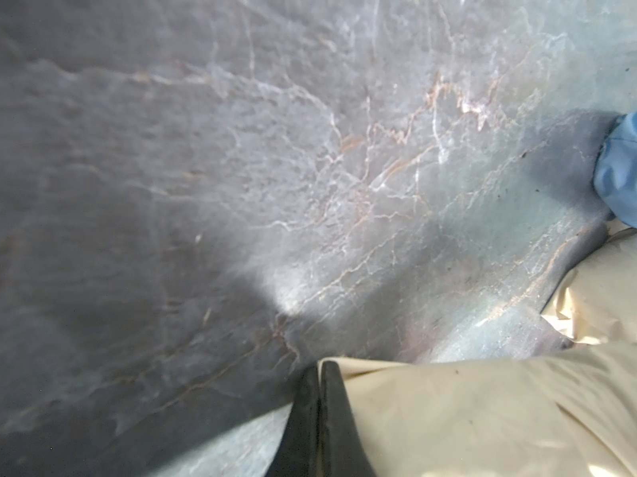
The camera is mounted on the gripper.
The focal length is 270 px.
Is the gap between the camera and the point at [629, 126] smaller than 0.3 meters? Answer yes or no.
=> Yes.
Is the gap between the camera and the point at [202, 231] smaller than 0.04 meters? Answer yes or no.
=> No.
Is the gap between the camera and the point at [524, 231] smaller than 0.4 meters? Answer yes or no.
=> Yes.
